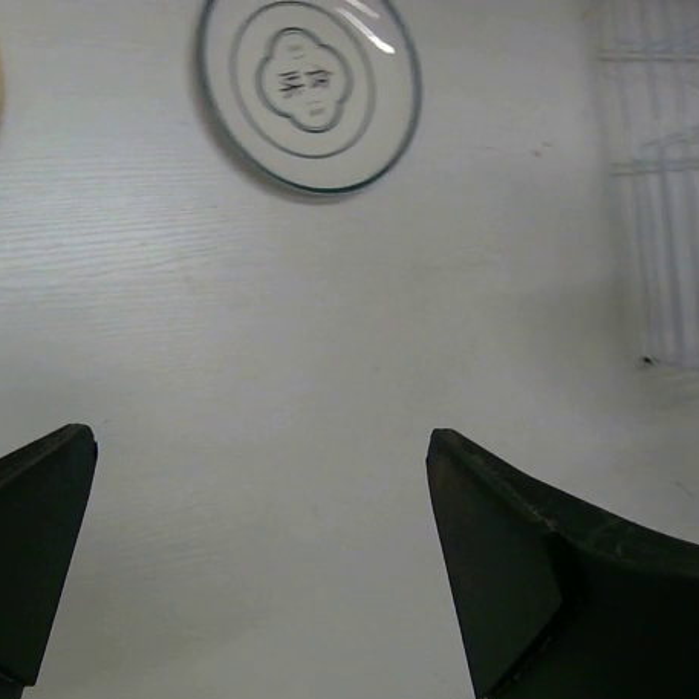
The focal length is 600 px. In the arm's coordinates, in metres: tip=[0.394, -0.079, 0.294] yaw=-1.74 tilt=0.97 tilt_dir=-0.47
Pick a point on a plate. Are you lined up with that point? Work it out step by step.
Plate: at (309, 80)
Where the gripper would land if it went straight down: (109, 406)
Gap right in the image: about 0.143 m
Gap up in the image: about 0.249 m
Image right, in the arm's axes = (cos(yaw), sin(yaw)) = (cos(-1.74), sin(-1.74)) = (-0.168, -0.986)
Image up, in the arm's axes = (-sin(yaw), cos(yaw)) = (0.986, -0.168)
Move = gap right * image right + gap up * image up = 0.143 * (-0.168, -0.986) + 0.249 * (0.986, -0.168) = (0.221, -0.183) m
Goal = tip + move = (0.394, -0.079) + (0.221, -0.183) = (0.615, -0.262) m
Length of the move = sqrt(0.221^2 + (-0.183)^2) = 0.287 m
Lined up (within 0.02 m)? 0.287 >= 0.02, so no
